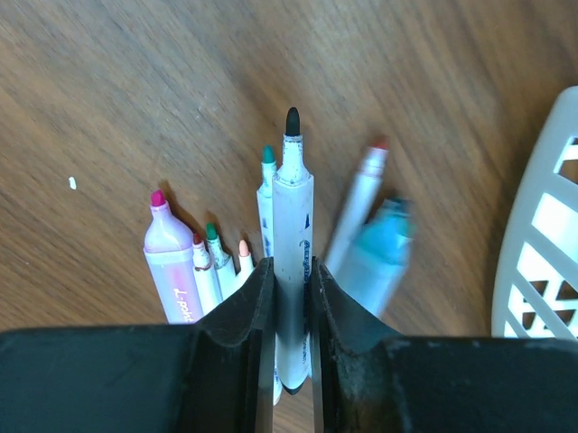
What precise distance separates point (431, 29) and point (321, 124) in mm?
52

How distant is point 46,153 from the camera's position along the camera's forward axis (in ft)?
0.461

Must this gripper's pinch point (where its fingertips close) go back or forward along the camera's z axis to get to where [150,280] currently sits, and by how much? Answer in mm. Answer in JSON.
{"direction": "forward", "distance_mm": 25}

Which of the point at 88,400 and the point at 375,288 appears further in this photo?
the point at 375,288

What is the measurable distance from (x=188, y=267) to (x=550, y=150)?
0.494ft

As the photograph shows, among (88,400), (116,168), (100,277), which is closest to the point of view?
(88,400)

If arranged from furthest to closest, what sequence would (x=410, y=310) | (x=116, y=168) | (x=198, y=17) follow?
(x=410, y=310), (x=116, y=168), (x=198, y=17)

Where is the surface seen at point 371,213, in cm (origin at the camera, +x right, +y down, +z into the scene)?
(3.4, -0.4, 16.3)

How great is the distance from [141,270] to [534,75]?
19.0 centimetres

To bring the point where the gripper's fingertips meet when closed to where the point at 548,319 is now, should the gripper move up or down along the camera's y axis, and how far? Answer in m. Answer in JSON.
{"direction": "down", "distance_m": 0.018}

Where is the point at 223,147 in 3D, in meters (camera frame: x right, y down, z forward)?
(-0.030, -0.030, 0.144)

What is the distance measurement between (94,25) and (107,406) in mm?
134

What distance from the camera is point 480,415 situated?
0.029 m

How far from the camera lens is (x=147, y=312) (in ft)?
0.601

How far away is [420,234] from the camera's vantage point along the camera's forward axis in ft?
0.559

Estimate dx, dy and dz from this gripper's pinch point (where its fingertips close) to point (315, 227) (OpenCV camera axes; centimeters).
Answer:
(1.0, -1.5, 1.6)

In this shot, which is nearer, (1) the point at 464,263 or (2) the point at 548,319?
(2) the point at 548,319

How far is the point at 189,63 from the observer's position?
0.128 meters

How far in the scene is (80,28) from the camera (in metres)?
0.121

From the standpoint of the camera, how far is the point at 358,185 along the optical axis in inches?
6.01

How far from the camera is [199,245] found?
0.153m

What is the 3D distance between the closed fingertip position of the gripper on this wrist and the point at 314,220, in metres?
0.025

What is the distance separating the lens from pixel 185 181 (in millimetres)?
150

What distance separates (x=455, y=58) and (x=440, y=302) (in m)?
0.123

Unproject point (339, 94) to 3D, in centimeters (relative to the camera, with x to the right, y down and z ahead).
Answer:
(1.7, -5.0, 13.7)

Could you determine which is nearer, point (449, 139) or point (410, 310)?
point (449, 139)

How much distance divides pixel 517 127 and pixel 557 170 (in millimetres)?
31
